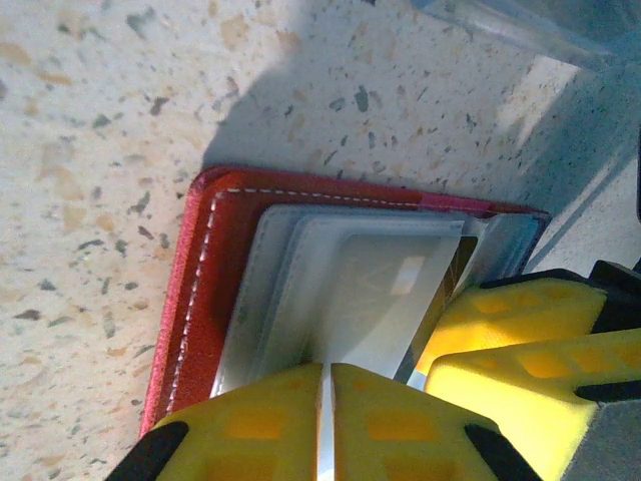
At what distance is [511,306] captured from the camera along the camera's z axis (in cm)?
13.4

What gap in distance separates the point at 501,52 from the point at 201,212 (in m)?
0.081

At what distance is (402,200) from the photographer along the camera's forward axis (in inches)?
3.64

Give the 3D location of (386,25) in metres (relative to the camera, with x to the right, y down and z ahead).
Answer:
(0.011, -0.037, 0.068)

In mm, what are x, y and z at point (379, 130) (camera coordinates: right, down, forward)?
(12, -22, 80)

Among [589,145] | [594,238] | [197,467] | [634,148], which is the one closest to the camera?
[197,467]

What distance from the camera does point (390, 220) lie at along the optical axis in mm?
87

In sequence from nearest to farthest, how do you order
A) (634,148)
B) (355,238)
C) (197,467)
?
1. (197,467)
2. (355,238)
3. (634,148)

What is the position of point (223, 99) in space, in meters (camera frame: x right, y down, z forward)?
(-0.014, -0.020, 0.056)

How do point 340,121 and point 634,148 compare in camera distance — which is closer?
point 340,121

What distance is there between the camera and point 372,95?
74 millimetres

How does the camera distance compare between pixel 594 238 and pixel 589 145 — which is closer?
pixel 589 145

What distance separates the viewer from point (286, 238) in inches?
2.79

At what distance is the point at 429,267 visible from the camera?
109mm

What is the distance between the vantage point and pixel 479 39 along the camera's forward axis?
85 millimetres

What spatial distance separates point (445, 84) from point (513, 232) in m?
0.079

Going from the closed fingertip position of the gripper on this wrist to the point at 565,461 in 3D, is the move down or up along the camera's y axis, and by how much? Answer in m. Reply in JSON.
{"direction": "down", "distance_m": 0.019}

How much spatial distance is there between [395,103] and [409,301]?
55 millimetres

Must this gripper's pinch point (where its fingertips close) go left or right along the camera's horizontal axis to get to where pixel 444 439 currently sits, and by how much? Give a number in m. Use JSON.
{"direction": "right", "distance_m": 0.017}

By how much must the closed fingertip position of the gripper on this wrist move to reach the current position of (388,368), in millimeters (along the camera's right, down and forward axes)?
(20, 5, 28)

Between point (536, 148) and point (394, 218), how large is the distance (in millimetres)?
77

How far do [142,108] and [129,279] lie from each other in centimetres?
2.7

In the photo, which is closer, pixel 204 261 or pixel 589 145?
pixel 204 261

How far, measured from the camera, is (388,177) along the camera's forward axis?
0.293 ft

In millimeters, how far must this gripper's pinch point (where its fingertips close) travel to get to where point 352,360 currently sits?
13

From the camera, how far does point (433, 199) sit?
10.2cm
